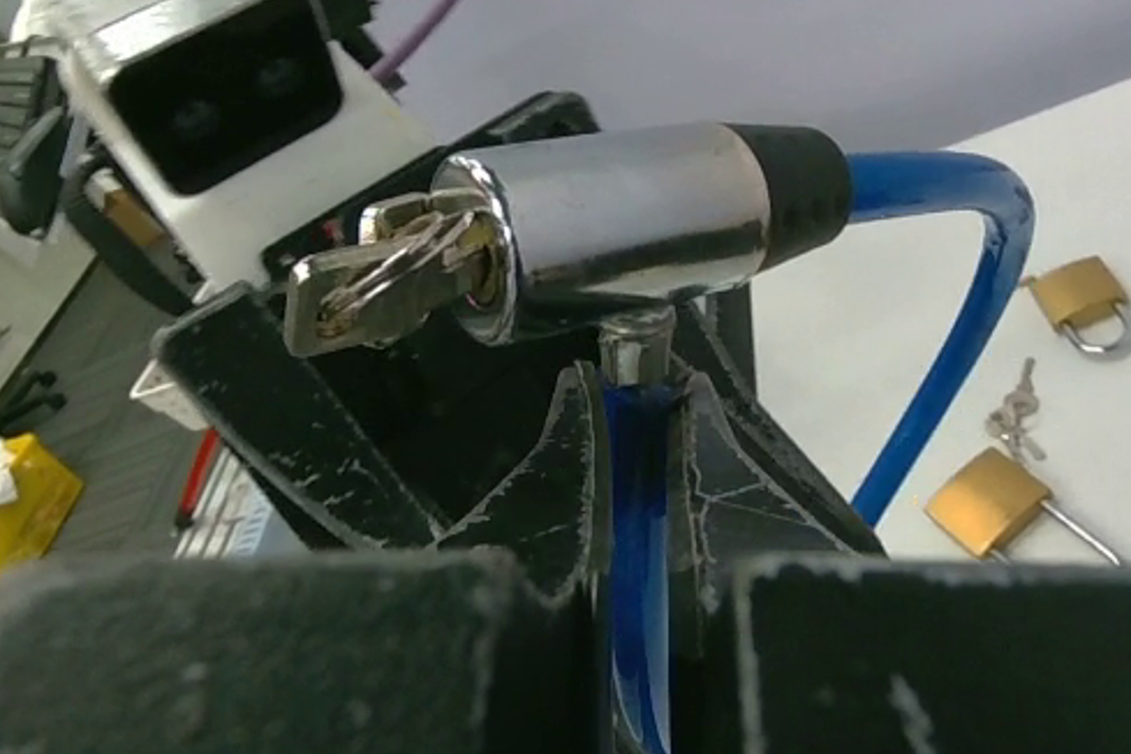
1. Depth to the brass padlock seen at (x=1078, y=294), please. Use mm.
569
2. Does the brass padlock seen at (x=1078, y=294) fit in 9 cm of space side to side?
yep
